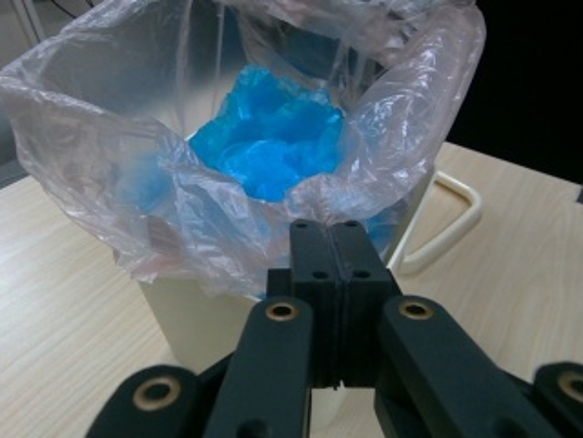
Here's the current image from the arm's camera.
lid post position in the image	can't see any lid post
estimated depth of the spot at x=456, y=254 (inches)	15
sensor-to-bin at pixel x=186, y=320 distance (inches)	9
